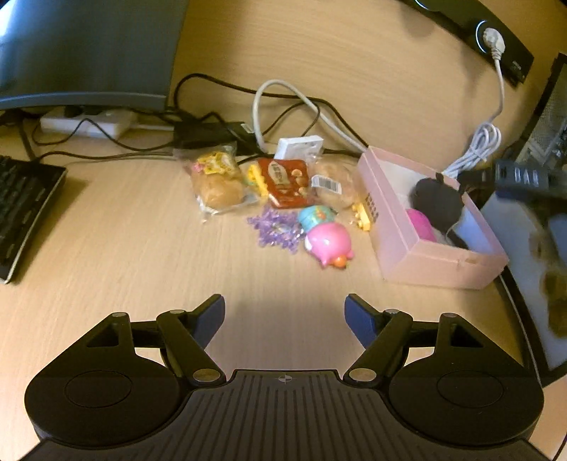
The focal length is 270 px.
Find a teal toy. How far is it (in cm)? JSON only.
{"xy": [314, 216], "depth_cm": 27.6}
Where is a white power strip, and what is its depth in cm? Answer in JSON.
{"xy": [115, 125], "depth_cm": 29.9}
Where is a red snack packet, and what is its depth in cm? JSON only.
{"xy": [285, 182], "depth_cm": 31.2}
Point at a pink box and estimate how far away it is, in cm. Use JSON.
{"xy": [436, 262], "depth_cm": 26.3}
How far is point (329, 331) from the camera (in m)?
0.215
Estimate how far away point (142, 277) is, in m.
0.194
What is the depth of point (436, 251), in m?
0.252
